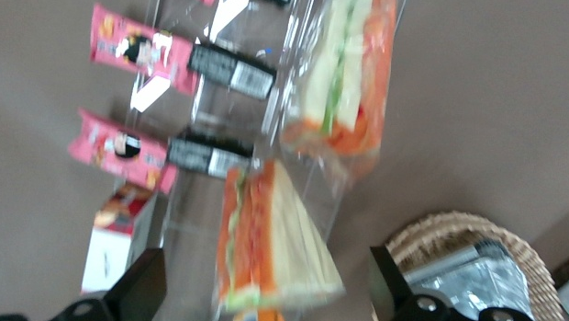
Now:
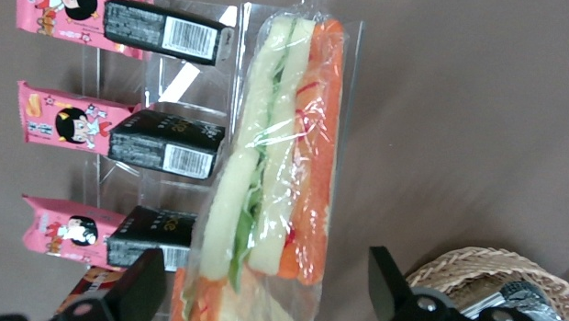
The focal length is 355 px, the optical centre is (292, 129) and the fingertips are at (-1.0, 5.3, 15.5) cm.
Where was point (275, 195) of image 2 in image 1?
[353, 84]
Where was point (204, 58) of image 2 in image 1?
out of view
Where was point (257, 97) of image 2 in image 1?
[336, 22]
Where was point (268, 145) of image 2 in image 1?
[346, 52]
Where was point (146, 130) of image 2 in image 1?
[221, 49]
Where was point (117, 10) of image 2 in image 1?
out of view
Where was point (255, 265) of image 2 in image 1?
[340, 121]
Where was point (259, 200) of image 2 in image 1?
[341, 85]
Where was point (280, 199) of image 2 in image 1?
[356, 86]
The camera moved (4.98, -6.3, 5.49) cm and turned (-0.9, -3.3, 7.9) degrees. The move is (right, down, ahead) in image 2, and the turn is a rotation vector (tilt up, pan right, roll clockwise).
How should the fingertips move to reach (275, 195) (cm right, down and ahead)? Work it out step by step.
Same point in image 1: (353, 84)
Lens distortion: small
With the camera's turn undone = (353, 84) rotated by (0.9, 3.3, -7.9) degrees = (367, 68)
Parallax in y = 68 - 195 = -127 px
Pixels from centre = 68 - 129 = -61 px
Depth = (focal length · move down - pixels from centre · move ahead) / parallax = (355 · (-6.3) - (-61) · 5.49) / (-127) = (-2236.5 - (-334.89)) / (-127) = -1901.61 / (-127) = 15.0 cm
Right of the camera = (x - centre x) · depth / focal length = (275 - 292) · 15.0 / 355 = -0.7 cm
Down from the camera = (y - centre y) · depth / focal length = (195 - 129) · 15.0 / 355 = 2.8 cm
From the fingertips = (right, down, depth) - fingertips = (-0.7, 2.8, 15.0) - (-1.0, 5.3, 15.5) = (0.3, -2.5, -0.5) cm
Between the fingers? no
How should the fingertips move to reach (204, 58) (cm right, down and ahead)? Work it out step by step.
Same point in image 1: out of view, so can't triangulate
Estimated depth ≈ 22.7 cm
Right of the camera = (x - centre x) · depth / focal length = (204 - 292) · 22.7 / 355 = -5.6 cm
Down from the camera = (y - centre y) · depth / focal length = (58 - 129) · 22.7 / 355 = -4.5 cm
From the fingertips = (right, down, depth) - fingertips = (-5.6, -4.5, 22.7) - (-1.0, 5.3, 15.5) = (-4.6, -9.8, 7.2) cm
Between the fingers? no
